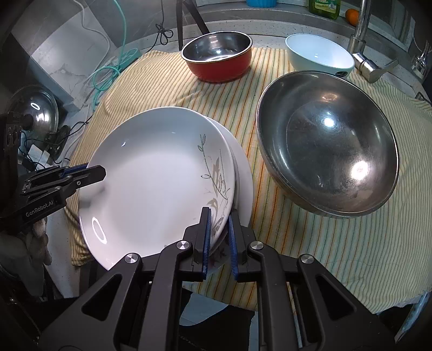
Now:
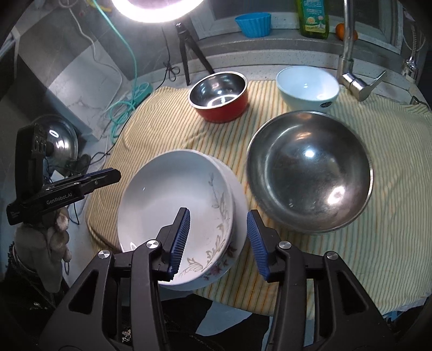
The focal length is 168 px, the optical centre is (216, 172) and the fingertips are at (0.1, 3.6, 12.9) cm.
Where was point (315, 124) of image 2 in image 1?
[333, 89]
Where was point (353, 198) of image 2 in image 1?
[375, 178]
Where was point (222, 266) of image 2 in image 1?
[218, 256]
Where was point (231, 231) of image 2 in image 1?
[232, 210]
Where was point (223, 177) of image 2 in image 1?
[223, 139]
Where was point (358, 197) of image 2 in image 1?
[381, 178]
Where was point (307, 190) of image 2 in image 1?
[324, 163]
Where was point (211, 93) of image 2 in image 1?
[209, 52]
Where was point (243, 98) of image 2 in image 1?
[247, 56]
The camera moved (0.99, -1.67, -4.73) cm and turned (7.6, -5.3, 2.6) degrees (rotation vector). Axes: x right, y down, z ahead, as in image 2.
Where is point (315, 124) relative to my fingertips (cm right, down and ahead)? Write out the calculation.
Match in image 1: (333, 89)
Lens distortion: too large to triangulate
Estimated depth ≈ 17.5 cm
Right of the camera ≈ 12.2 cm
Down from the camera ≈ -5.9 cm
From the fingertips = (right, down, depth) − fingertips = (12.2, -5.9, 17.5) − (0.1, 3.6, 12.9) = (12.1, -9.5, 4.6) cm
Would the fingertips close on that exact spot? no
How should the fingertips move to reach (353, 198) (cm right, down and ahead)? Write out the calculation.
Match in image 1: (375, 178)
Lens distortion: too large to triangulate
Estimated depth ≈ 12.8 cm
Right of the camera ≈ 14.1 cm
Down from the camera ≈ 2.7 cm
From the fingertips = (right, down, depth) − fingertips = (14.1, 2.7, 12.8) − (0.1, 3.6, 12.9) = (14.0, -0.9, -0.1) cm
Would the fingertips close on that exact spot? no
